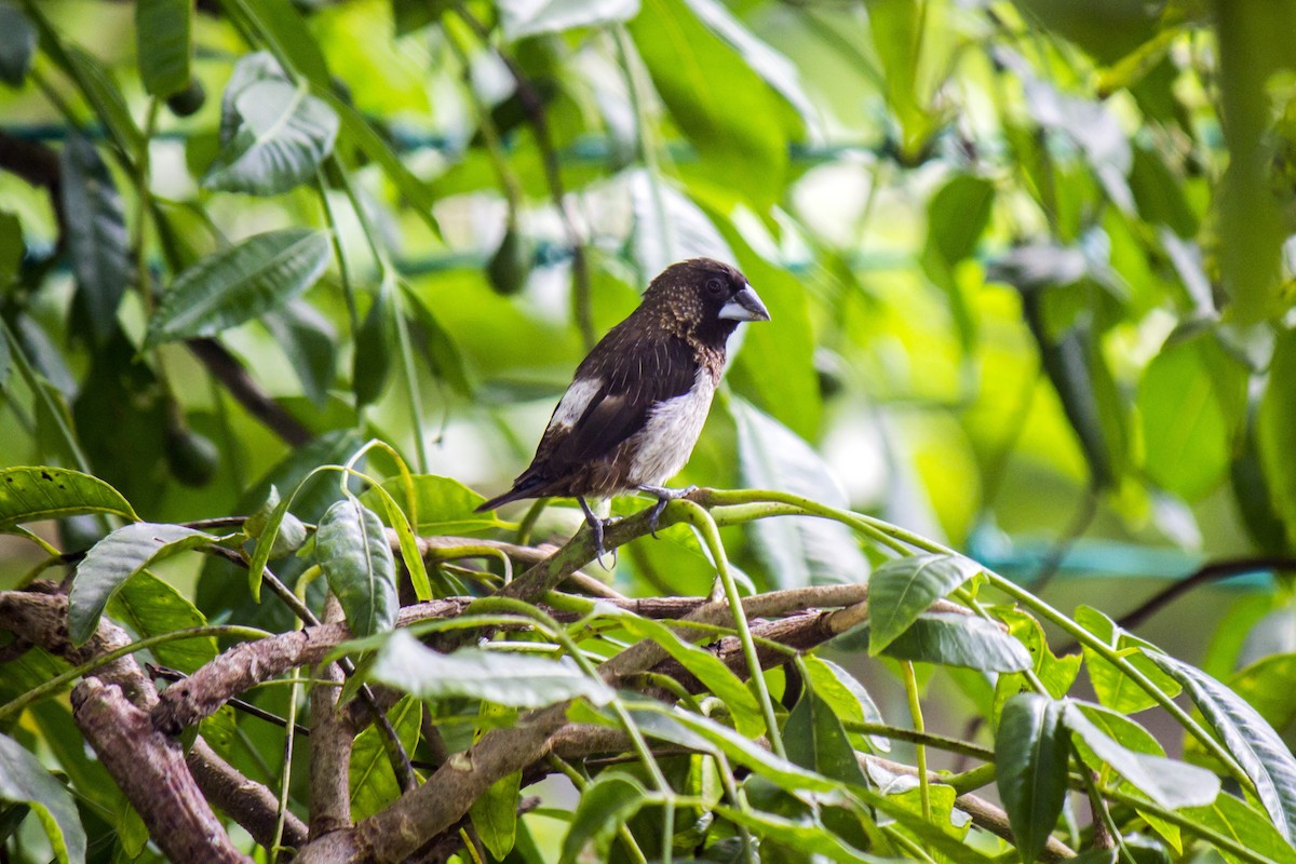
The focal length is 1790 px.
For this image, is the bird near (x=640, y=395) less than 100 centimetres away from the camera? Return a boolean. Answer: true
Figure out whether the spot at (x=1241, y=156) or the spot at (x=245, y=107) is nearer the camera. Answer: the spot at (x=1241, y=156)
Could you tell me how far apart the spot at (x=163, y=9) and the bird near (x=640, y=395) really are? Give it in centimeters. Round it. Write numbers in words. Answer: nineteen centimetres
